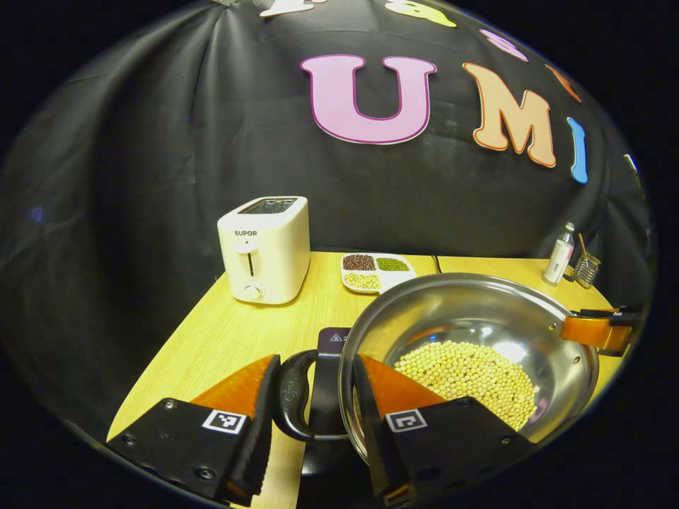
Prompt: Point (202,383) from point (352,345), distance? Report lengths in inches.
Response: That's roughly 8.1 inches.

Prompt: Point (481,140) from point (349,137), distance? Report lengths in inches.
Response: That's roughly 12.9 inches.

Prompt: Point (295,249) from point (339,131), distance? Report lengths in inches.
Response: That's roughly 13.4 inches.

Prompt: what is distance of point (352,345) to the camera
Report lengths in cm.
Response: 15.2 centimeters from the camera.

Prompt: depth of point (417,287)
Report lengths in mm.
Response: The depth is 222 millimeters.

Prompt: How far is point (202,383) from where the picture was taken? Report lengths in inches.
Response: Approximately 7.6 inches.

